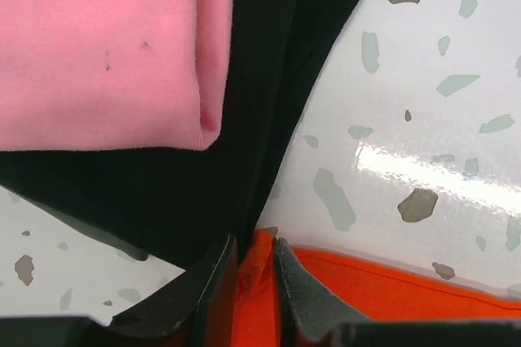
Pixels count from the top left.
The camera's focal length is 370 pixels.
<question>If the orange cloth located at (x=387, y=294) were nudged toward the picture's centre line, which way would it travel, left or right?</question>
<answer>left</answer>
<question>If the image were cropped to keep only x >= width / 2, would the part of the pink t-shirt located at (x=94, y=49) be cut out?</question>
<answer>yes</answer>
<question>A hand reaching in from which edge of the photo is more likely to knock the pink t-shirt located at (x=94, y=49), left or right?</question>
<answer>left</answer>
